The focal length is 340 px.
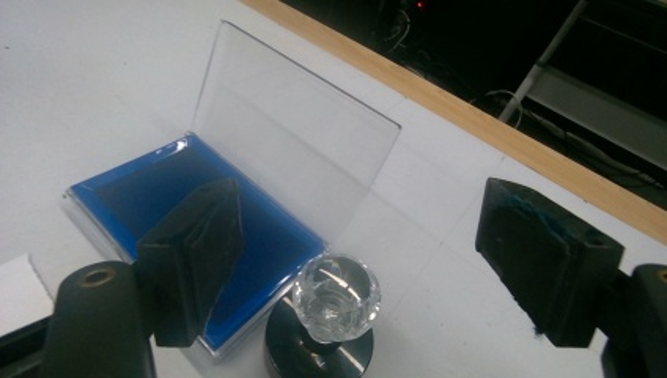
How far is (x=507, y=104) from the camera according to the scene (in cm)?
154.0

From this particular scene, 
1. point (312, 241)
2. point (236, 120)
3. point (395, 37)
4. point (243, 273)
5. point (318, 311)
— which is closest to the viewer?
point (318, 311)

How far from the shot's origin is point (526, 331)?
0.211m

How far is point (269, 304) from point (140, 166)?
12.7 cm

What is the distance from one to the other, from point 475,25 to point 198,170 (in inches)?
68.09

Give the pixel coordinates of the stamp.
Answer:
(334, 303)

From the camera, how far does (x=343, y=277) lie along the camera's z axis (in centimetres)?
13.2

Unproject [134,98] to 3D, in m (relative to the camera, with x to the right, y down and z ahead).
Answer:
(-0.169, -0.077, 0.289)

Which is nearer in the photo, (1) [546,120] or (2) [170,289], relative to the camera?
(2) [170,289]

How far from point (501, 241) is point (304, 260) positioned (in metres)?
0.127

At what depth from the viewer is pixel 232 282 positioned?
0.594 ft

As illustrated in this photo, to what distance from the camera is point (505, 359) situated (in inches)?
7.73

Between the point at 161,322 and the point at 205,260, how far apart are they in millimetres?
14

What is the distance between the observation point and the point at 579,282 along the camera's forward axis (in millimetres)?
68

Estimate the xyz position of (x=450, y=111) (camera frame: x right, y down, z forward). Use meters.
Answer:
(0.143, -0.094, 0.413)

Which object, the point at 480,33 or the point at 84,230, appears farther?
the point at 480,33

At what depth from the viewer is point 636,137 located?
1.334 m

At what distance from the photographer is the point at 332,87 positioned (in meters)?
0.191
